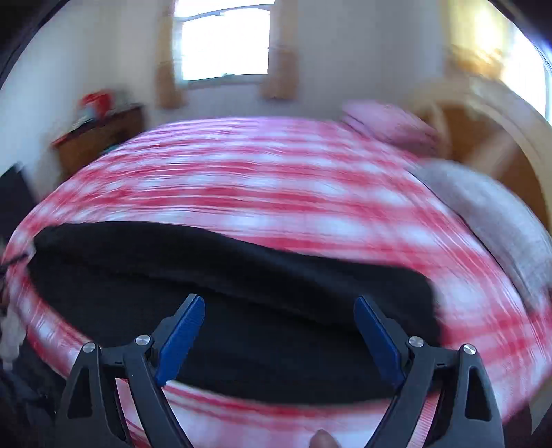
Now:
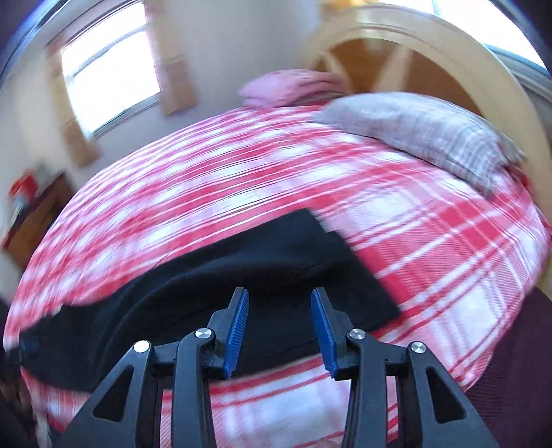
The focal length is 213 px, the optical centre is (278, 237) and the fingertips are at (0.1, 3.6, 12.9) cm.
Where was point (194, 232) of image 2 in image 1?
[291, 239]
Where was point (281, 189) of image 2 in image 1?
[379, 232]
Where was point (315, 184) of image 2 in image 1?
[410, 243]
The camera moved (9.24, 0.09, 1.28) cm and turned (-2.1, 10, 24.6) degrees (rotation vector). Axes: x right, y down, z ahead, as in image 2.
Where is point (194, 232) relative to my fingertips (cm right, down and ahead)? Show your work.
In image 1: (291, 239)
Lens distortion: too large to triangulate
Depth by eye ≈ 32.3 cm
Right of the camera ≈ -13.5 cm
Down from the camera ≈ -0.7 cm
Offset = (right, down, depth) − fingertips = (-13.5, -0.7, 32.3) − (0.1, 3.6, 12.9) = (-13.6, -4.3, 19.4) cm
Between the fingers? no
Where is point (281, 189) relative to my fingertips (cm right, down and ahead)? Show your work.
In image 1: (379, 232)
Lens distortion: too large to triangulate
Depth by eye ≈ 36.3 cm
Right of the camera = (x − centre x) × depth / focal length = (281 − 278) × 36.3 / 213 = 0.5 cm
Down from the camera = (y − centre y) × depth / focal length = (189 − 237) × 36.3 / 213 = -8.2 cm
Offset = (right, down, depth) − fingertips = (0.5, -8.2, 36.3) − (0.1, 3.6, 12.9) = (0.4, -11.8, 23.4) cm
Between the fingers? no
